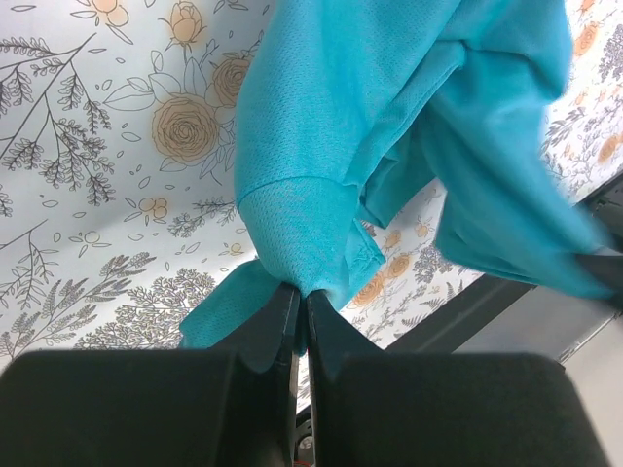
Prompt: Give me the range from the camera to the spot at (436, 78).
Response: approx. 8.0 inches

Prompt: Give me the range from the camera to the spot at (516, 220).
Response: approx. 8.8 inches

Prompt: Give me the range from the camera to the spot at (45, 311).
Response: approx. 9.1 inches

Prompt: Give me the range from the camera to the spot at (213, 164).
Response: approx. 9.6 inches

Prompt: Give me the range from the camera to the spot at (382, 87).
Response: approx. 7.5 inches

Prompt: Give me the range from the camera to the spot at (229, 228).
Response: approx. 10.6 inches

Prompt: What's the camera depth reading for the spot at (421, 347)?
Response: approx. 19.8 inches

